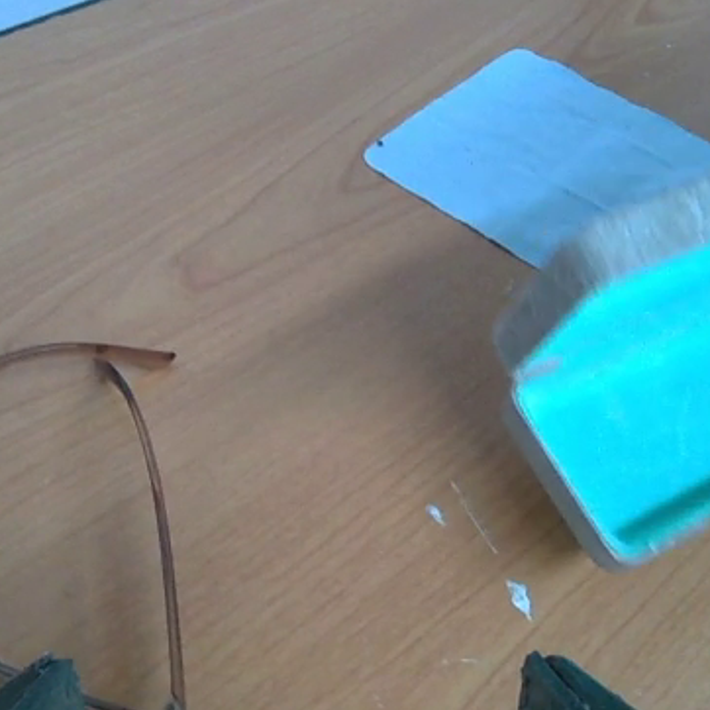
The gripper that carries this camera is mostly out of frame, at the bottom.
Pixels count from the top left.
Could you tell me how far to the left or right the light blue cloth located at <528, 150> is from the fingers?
Right: 0.112 m.
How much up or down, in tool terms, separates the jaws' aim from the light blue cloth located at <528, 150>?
Up: 0.038 m.
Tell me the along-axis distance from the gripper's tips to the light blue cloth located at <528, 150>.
About 0.326 m.
